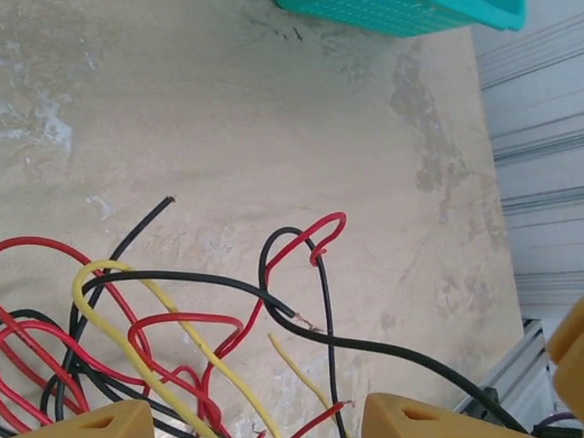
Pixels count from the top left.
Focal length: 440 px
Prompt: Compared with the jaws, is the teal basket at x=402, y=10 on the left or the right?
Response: right

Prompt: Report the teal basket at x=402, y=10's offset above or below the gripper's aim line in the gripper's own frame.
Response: up 9.2 centimeters

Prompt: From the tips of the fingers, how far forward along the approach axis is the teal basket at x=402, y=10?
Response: 31.2 centimeters

